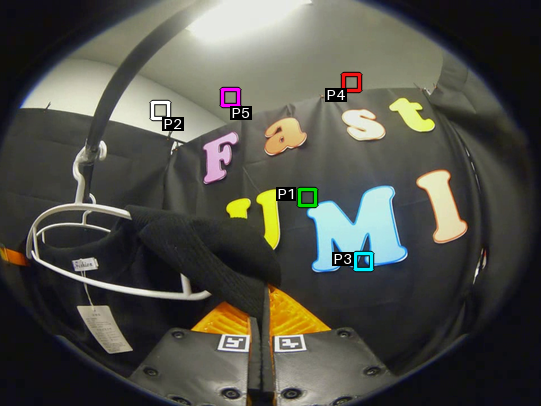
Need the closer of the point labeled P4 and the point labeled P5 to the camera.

the point labeled P4

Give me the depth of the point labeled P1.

0.71 m

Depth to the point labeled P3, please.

0.54 m

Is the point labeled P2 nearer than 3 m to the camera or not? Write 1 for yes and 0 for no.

1

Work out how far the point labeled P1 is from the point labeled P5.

2.02 m

